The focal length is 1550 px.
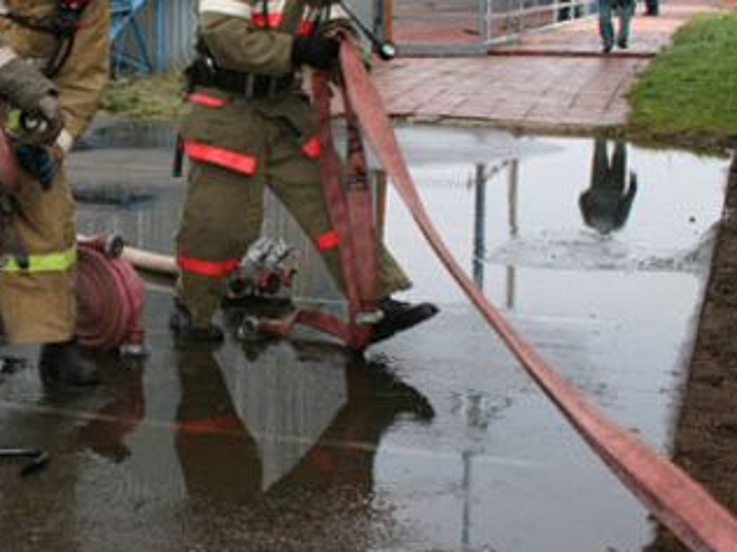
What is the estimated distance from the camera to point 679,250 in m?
8.02

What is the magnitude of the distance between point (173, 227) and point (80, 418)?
3.66 meters

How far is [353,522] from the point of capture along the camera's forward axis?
4.23 m

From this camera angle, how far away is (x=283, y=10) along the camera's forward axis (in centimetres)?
572

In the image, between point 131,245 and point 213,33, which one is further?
point 131,245

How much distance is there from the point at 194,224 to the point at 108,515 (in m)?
1.87

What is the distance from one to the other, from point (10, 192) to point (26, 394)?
804 millimetres

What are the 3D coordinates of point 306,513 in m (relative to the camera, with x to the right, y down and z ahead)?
(-0.17, 0.65, 4.30)

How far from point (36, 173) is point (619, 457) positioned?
7.41 feet

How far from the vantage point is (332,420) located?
5.18 meters

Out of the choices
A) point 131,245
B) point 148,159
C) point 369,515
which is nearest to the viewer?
point 369,515

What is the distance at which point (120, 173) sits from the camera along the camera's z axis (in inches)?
421

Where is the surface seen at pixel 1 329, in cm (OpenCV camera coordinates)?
(-151, 22, 631)

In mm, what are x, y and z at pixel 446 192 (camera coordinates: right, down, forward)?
(486, -525, 9742)

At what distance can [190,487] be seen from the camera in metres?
4.49

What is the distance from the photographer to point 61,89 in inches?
212

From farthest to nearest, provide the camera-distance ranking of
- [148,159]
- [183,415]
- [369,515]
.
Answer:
[148,159]
[183,415]
[369,515]

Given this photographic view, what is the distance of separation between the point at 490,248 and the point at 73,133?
323 cm

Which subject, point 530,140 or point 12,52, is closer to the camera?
point 12,52

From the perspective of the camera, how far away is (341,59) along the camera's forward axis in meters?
5.51

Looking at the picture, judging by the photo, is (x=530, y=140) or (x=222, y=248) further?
(x=530, y=140)

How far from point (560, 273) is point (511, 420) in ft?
7.91

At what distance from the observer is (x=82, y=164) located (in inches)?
436
